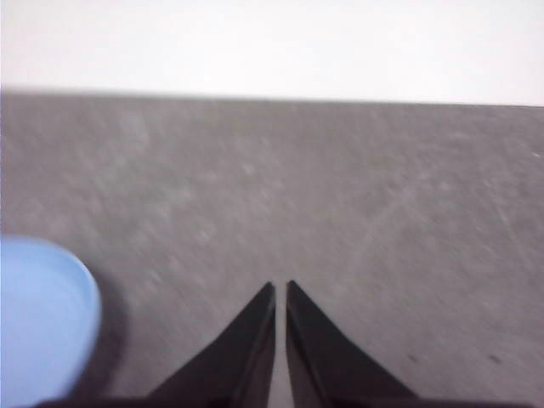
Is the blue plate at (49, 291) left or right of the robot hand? left
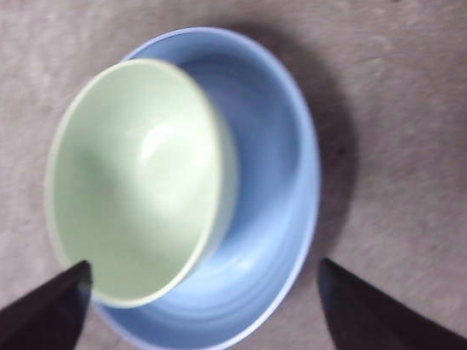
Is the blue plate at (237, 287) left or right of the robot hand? right
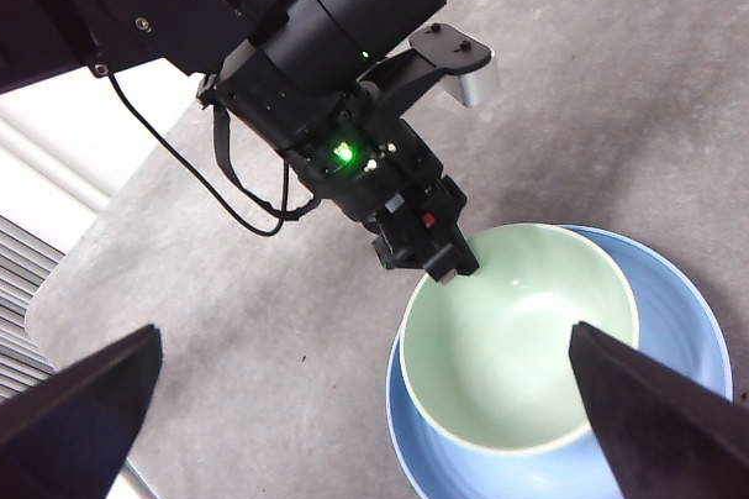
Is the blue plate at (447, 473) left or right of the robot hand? right
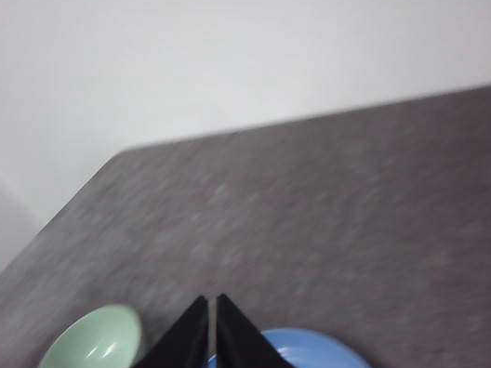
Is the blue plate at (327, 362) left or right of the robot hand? right
